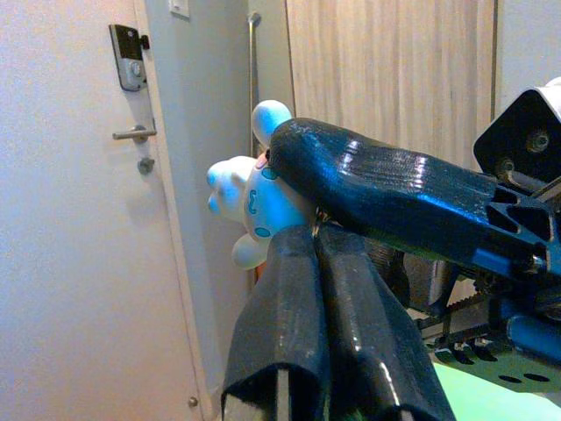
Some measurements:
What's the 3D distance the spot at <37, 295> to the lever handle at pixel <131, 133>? 39.4 cm
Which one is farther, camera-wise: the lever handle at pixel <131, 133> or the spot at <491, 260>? the lever handle at pixel <131, 133>
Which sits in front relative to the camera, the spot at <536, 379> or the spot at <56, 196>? the spot at <536, 379>
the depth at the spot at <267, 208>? 11.6 cm
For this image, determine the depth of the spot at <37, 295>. 65.4 cm
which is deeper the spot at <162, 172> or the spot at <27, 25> the spot at <162, 172>
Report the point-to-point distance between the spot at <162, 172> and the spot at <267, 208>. 86.2 cm
